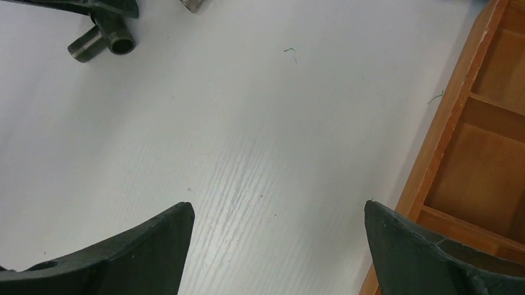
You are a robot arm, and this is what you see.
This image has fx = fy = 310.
side offset from the fingertips to the compartmented wooden tray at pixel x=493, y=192 (centimeters; count right as positive)	+17.0
the compartmented wooden tray depth from viewpoint (centimeters)	24.3
